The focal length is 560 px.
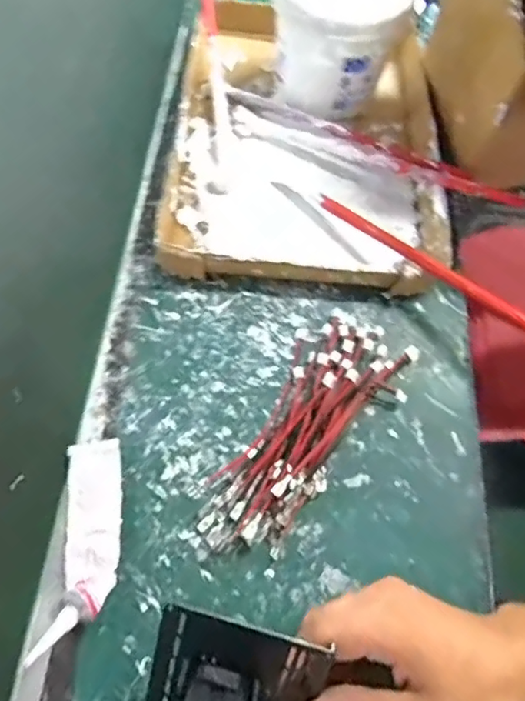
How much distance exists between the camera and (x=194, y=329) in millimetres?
440

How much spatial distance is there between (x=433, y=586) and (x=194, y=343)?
23.1 cm

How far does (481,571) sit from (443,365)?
0.456ft

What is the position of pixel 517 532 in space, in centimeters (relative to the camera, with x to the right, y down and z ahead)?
(46.9, 32.2, 110.0)

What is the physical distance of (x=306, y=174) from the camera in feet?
1.63

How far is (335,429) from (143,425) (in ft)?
0.45

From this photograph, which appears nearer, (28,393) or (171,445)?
(171,445)

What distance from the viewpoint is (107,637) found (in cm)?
37.7

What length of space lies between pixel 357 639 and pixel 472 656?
6.4cm

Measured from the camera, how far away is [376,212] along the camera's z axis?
481 mm

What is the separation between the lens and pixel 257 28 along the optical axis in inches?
21.01

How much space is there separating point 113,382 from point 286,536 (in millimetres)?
163

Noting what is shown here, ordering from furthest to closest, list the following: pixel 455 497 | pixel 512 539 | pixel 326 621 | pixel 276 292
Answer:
1. pixel 512 539
2. pixel 276 292
3. pixel 455 497
4. pixel 326 621

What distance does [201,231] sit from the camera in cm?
46.8

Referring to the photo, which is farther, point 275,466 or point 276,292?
point 276,292

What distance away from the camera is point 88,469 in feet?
1.31

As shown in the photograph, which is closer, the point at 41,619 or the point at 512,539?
the point at 41,619

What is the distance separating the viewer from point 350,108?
0.51 metres

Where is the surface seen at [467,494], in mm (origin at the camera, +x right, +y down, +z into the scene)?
(143, 96, 412)

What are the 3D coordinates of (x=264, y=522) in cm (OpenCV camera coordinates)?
(0.1, 10.8, 39.0)

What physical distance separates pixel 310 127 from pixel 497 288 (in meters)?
0.55

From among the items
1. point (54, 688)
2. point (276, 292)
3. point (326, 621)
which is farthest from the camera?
point (276, 292)

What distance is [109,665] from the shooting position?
0.37 meters
